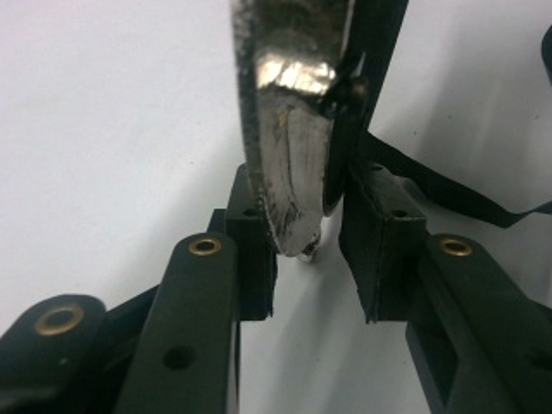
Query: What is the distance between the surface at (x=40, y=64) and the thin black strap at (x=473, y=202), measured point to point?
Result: 9.7 in.
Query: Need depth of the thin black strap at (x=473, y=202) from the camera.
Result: 5.6 in.
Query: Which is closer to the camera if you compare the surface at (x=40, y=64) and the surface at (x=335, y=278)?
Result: The surface at (x=335, y=278).
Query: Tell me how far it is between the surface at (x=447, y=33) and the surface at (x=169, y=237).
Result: 7.4 in.
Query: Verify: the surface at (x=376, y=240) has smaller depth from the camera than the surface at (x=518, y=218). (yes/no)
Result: Yes.
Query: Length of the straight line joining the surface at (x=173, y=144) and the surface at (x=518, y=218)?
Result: 5.8 in.
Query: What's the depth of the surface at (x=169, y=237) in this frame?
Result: 5.8 in.
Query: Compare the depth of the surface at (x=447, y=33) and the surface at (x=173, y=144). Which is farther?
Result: The surface at (x=447, y=33).
